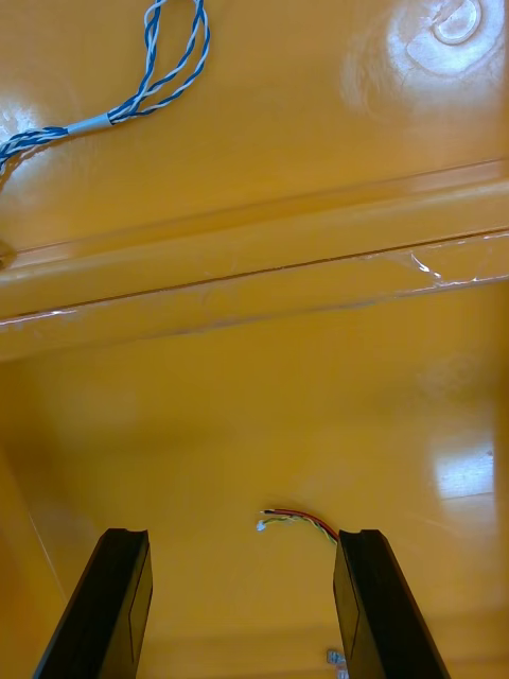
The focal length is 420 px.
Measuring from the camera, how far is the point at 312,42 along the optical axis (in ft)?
0.551

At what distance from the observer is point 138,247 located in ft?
0.446

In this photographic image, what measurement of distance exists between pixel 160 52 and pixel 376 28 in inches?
3.47

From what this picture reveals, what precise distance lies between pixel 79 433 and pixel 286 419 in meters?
0.116

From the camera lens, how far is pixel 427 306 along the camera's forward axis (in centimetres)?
20.2

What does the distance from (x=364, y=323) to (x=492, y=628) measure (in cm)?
22.9

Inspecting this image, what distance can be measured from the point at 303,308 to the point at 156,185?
0.098m

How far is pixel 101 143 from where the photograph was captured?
18.3cm

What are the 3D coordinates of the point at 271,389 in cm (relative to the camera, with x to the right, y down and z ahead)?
(1.4, 2.6, 21.9)

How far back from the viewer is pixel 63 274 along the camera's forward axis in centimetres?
13.9

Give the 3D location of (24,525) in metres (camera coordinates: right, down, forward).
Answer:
(-0.134, 0.113, 0.251)

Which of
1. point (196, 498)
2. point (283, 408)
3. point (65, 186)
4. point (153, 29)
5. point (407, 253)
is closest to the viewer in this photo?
point (407, 253)

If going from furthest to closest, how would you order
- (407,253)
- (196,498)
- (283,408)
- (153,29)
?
(196,498) → (283,408) → (153,29) → (407,253)

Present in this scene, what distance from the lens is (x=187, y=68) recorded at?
0.564ft

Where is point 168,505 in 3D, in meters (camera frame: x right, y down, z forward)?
(-0.046, 0.098, 0.246)

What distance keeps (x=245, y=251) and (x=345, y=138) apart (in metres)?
0.086

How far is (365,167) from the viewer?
18.3cm

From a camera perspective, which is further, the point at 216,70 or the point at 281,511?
the point at 281,511

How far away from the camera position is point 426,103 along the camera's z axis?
174mm

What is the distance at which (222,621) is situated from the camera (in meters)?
0.275

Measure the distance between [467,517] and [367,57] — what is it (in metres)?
0.243

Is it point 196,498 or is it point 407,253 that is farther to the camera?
point 196,498

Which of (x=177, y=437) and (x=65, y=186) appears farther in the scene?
(x=177, y=437)
